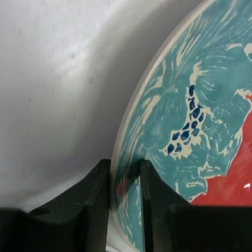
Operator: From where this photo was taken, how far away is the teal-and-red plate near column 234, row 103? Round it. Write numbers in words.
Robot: seven inches
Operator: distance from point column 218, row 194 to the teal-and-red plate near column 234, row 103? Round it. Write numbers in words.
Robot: three inches
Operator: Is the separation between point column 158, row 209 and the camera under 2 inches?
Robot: no
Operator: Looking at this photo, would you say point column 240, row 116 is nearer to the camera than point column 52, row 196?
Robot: no
